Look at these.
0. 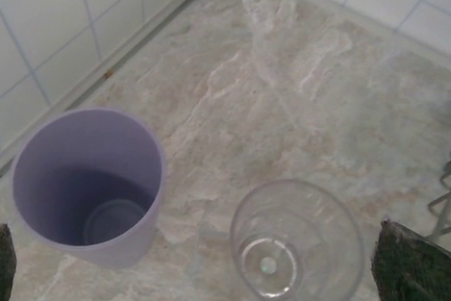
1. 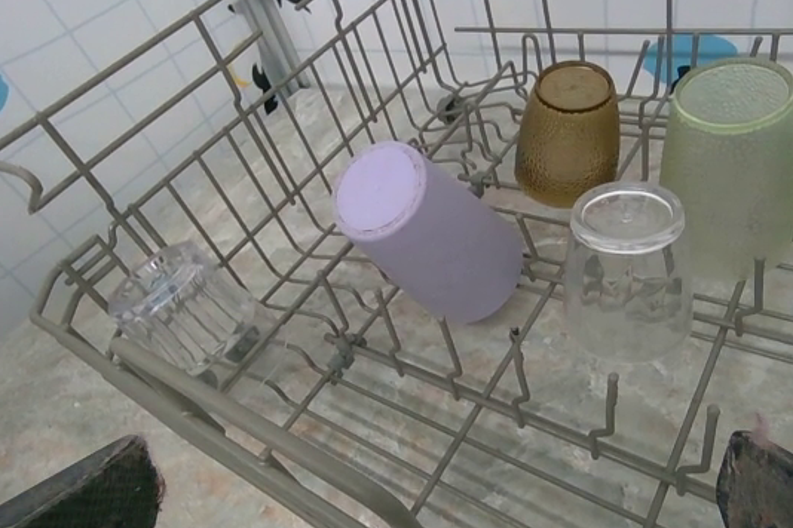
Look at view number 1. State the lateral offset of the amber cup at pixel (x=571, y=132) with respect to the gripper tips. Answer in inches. 3.4 right
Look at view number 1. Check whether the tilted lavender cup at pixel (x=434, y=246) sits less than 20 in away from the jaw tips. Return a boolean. True
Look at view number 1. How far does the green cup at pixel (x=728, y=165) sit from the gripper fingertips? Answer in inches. 10.4
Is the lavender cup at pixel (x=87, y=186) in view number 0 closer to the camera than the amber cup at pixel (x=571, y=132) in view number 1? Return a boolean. True
